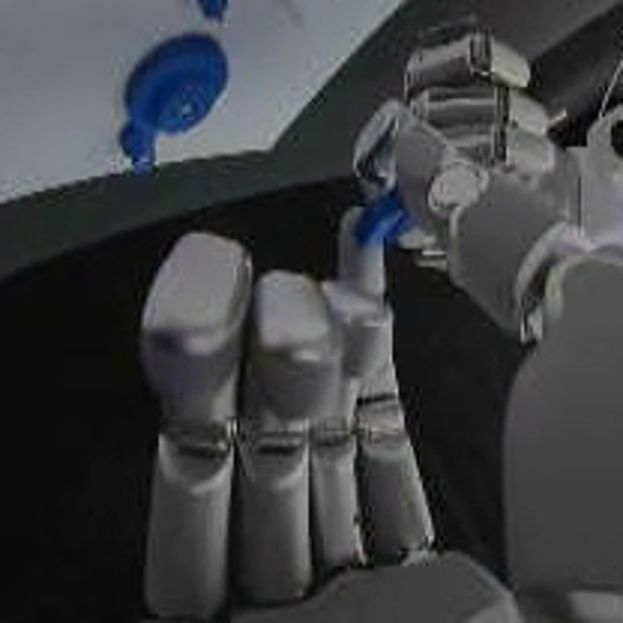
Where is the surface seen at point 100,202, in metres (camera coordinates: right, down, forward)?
(-0.169, -0.067, 0.301)

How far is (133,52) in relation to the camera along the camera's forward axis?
7.44 inches

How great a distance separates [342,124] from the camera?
1.527 feet

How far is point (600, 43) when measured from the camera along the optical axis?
0.938m

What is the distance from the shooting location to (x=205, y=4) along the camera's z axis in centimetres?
17.0

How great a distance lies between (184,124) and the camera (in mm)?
235

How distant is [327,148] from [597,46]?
1.099 meters

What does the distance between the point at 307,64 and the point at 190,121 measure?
111 millimetres

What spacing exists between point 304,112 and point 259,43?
14.1 centimetres

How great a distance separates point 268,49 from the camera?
9.97 inches

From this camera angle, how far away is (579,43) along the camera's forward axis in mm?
966

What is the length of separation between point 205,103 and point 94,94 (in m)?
0.065

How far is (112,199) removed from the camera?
30.9cm

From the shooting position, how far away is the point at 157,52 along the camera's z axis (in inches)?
7.76

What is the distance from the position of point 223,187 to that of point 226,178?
0.019 meters

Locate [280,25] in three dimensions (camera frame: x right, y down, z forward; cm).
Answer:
(-2.7, -14.3, 23.5)

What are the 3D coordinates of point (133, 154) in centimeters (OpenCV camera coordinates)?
(-11.3, -7.6, 23.8)
